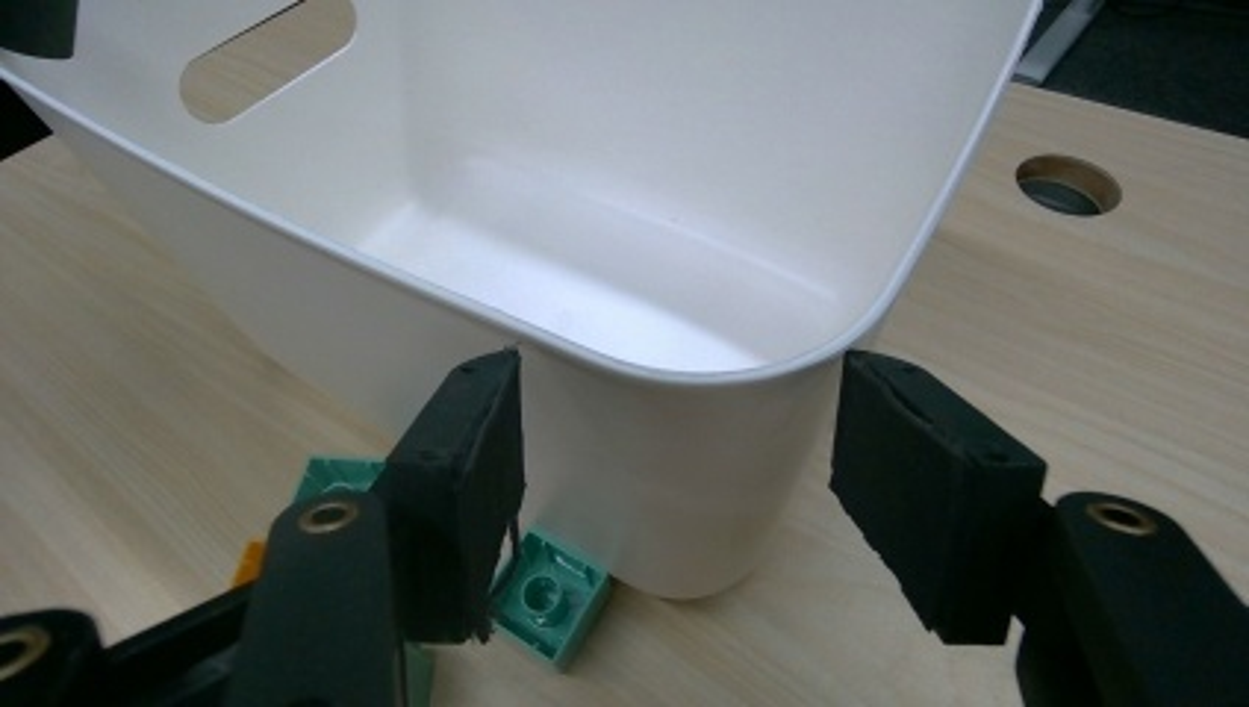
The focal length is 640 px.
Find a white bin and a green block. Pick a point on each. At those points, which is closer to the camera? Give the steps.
White bin: at (623, 184), depth: about 31.9 cm
Green block: at (552, 596), depth: about 20.8 cm
Depths: 20.8 < 31.9
Closer: green block
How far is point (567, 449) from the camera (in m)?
0.140
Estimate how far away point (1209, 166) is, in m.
0.334
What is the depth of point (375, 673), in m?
0.048
